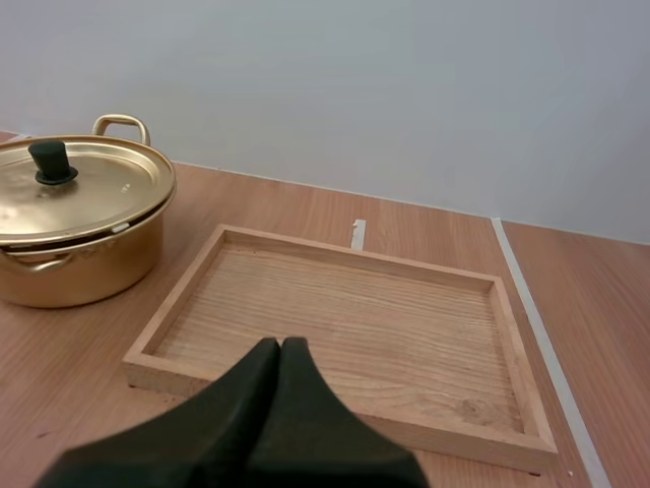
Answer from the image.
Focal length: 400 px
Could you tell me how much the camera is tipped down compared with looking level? Around 36°
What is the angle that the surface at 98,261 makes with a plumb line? Around 13°
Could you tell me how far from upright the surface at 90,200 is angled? Around 84°
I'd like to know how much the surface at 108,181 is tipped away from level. Around 11°
